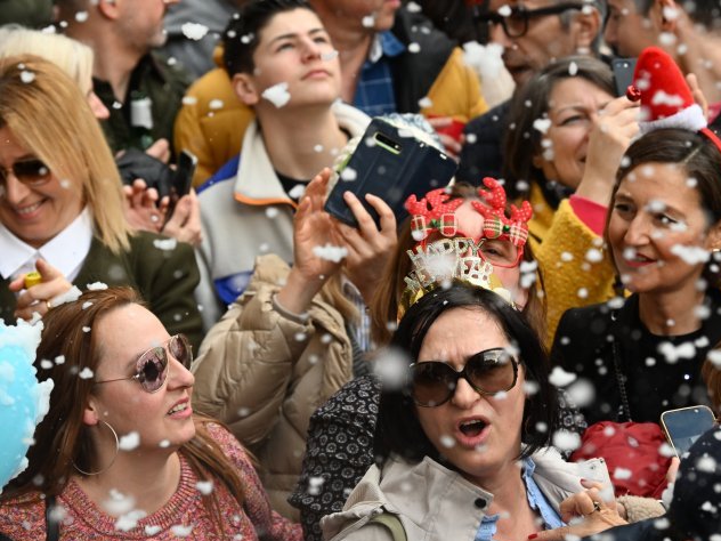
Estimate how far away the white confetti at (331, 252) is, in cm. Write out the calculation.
Edge pixels: (312, 249), (346, 256)
Real size ≈ 11.1 cm
Size in pixels = √((346 - 312)² + (256 - 249)²) = 35 px
Focal length ≈ 2970 px
Distance = focal length · real size / size in pixels = 2970 · 11.1 / 35 = 941.9 cm
